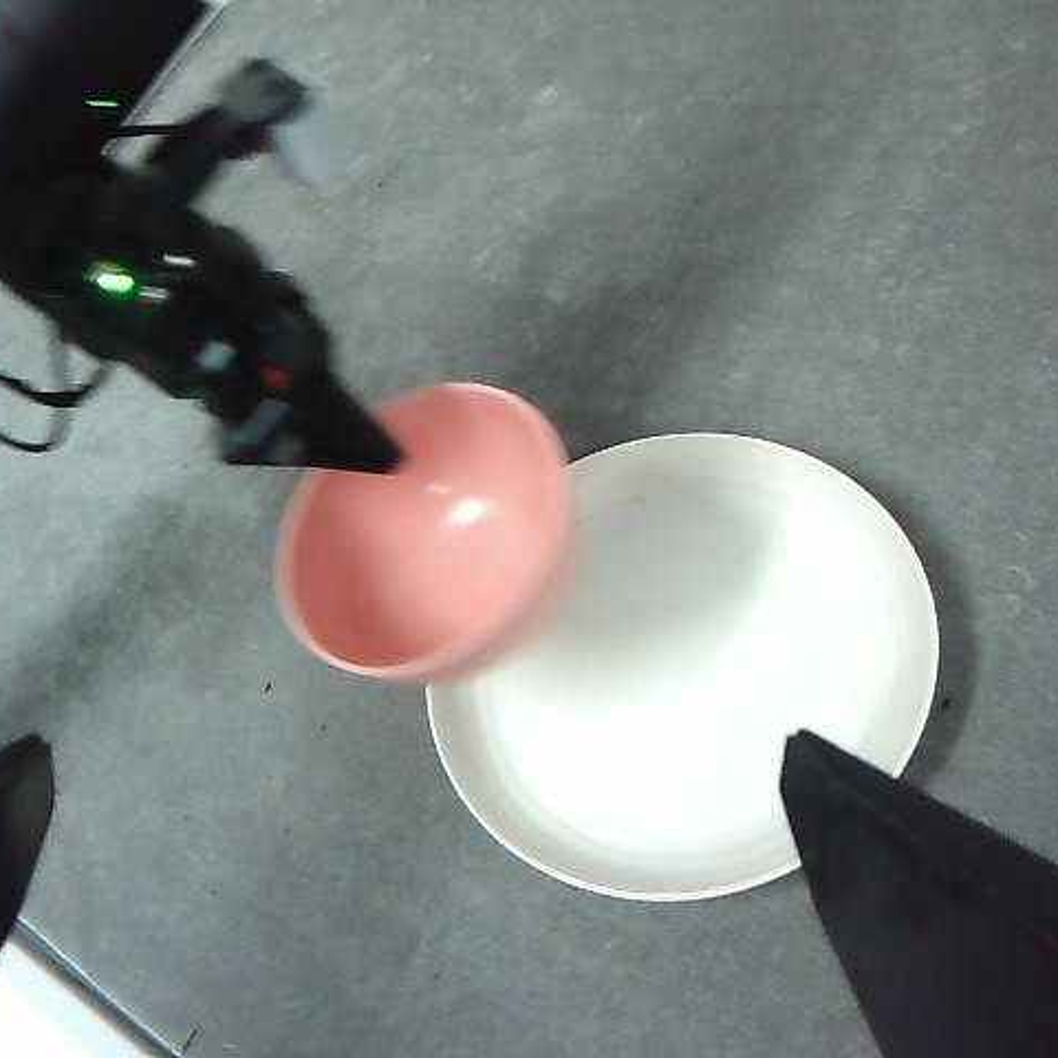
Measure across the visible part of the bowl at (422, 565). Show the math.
Real span ≈ 13.1 cm
Edge pixels: (306, 645), (555, 428)
Span in the image = √((555 - 306)² + (645 - 428)²) = 330 px
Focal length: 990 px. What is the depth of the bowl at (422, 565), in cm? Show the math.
Depth = focal length · real span / span in the image = 990 · 13.1 / 330 = 39.3 cm
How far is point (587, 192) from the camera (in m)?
0.59
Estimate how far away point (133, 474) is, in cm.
62.7
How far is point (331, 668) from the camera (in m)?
0.48
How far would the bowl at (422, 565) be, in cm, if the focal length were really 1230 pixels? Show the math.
Depth = focal length · real span / span in the image = 1230 · 13.1 / 330 = 48.8 cm
